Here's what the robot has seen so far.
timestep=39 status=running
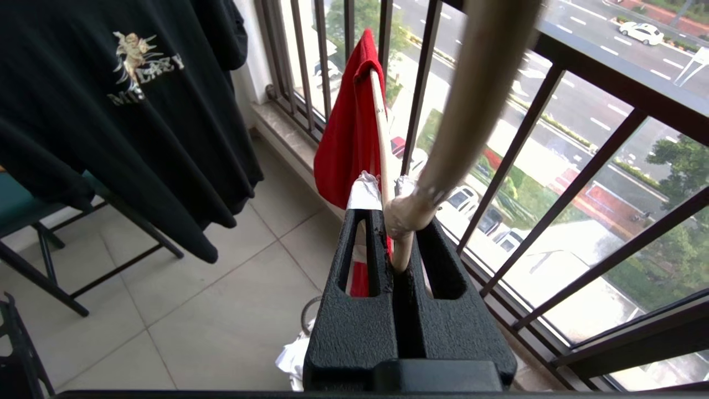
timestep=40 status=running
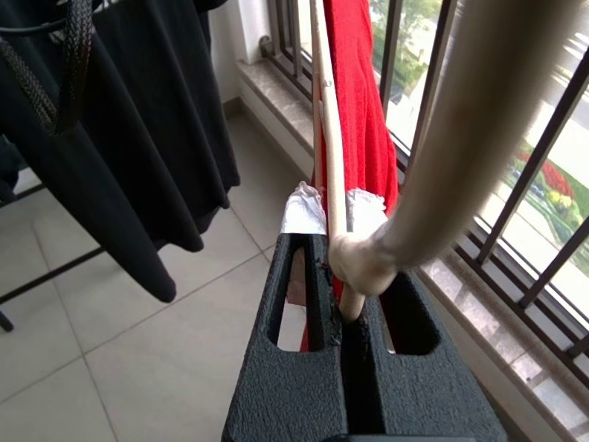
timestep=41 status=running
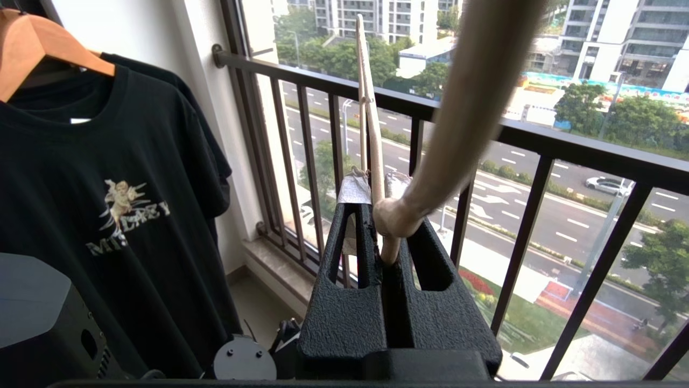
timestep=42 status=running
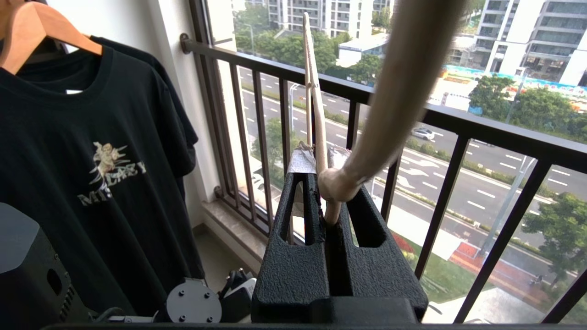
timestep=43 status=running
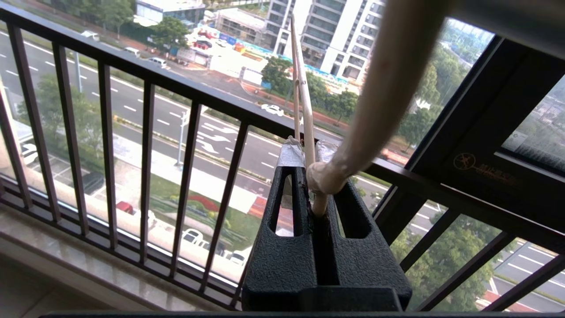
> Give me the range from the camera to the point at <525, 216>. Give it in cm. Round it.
about 60 centimeters
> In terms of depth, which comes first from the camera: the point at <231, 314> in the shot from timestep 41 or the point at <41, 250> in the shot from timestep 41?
the point at <41, 250> in the shot from timestep 41
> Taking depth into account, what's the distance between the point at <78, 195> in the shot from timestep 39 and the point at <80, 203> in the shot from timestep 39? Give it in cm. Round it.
about 2 centimeters
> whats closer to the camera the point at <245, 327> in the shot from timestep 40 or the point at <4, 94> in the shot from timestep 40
the point at <4, 94> in the shot from timestep 40
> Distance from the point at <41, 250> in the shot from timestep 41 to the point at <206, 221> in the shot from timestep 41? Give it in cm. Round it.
about 29 centimeters
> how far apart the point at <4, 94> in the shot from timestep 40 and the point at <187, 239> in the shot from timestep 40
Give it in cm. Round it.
about 43 centimeters
